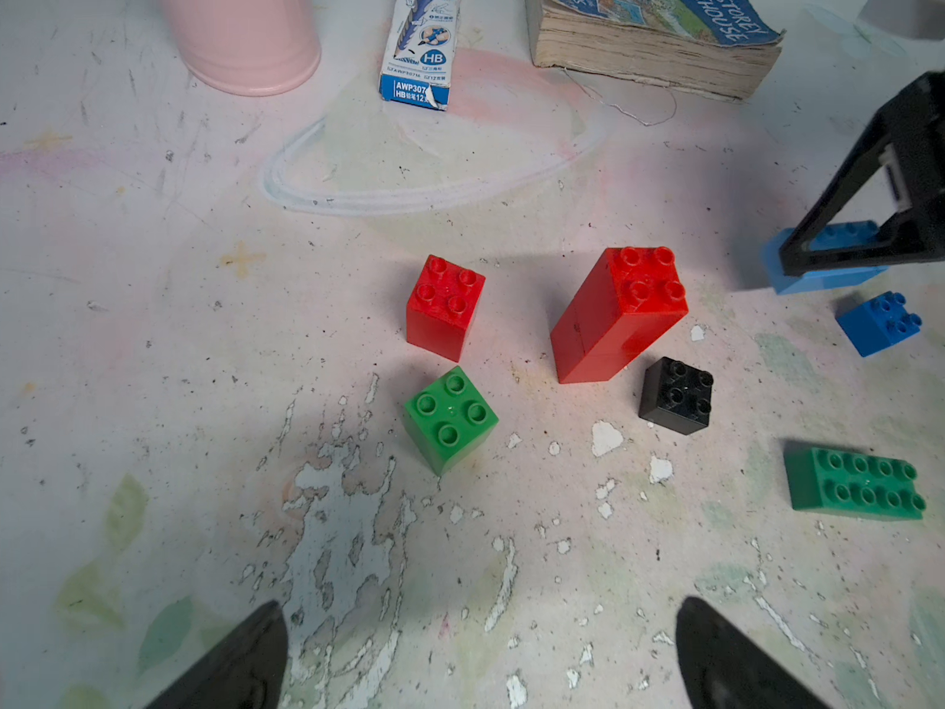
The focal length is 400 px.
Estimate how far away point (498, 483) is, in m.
0.212
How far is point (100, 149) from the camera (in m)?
0.243
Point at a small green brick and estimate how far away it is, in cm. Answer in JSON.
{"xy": [448, 417], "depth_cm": 18.0}
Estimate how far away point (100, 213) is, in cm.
23.0
